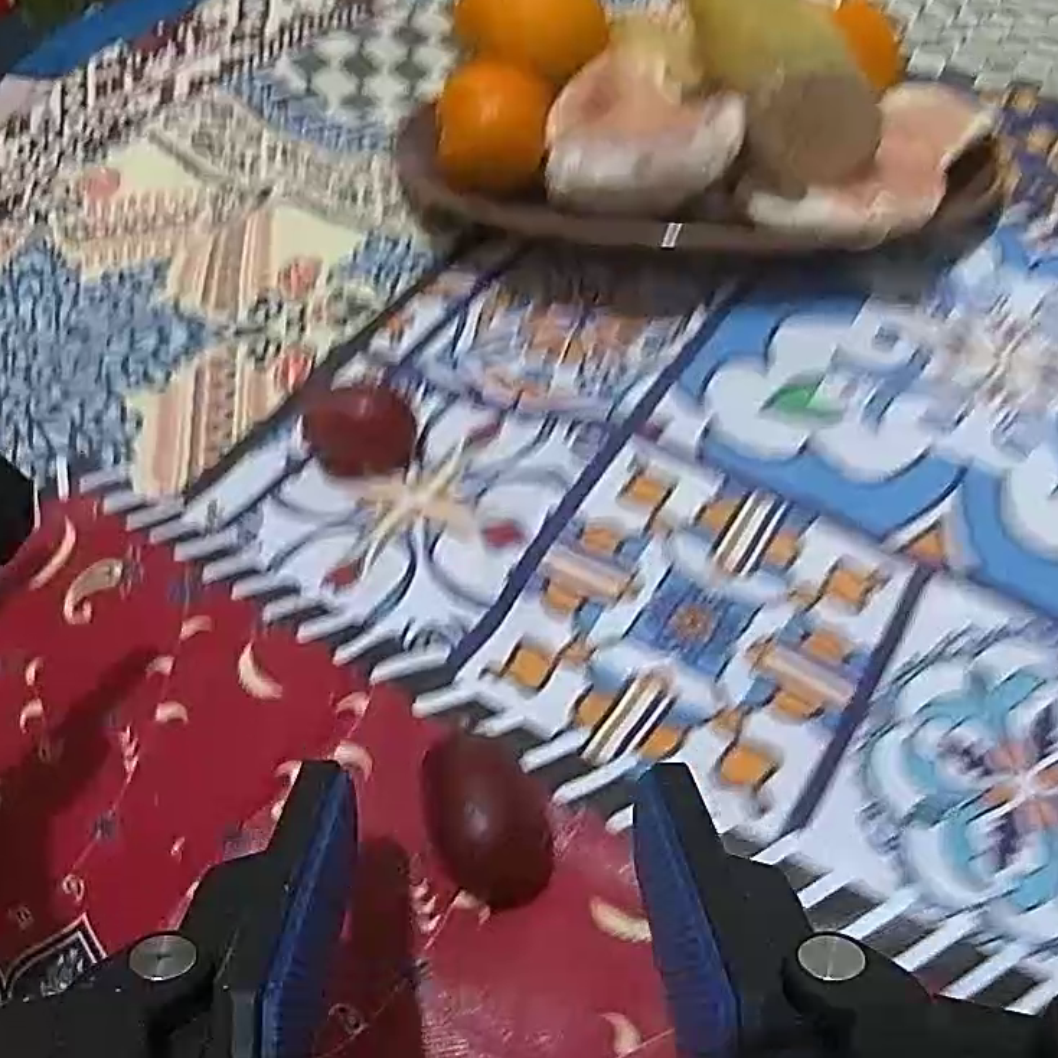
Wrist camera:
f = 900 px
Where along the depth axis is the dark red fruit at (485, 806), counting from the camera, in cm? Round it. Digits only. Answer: 13
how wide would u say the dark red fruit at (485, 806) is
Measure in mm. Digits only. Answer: 18
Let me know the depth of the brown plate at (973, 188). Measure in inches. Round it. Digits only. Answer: 8
